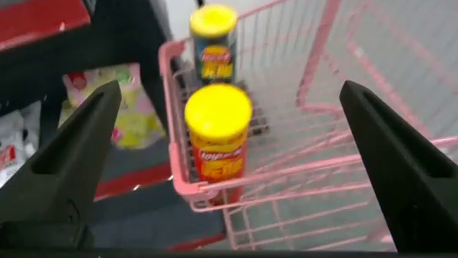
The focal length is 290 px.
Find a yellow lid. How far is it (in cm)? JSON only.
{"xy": [218, 108], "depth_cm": 29.1}
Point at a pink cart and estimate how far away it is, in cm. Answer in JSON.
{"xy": [385, 46], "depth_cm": 135.6}
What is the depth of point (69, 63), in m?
0.750
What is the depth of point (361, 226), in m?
0.893
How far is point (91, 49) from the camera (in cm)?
73.0
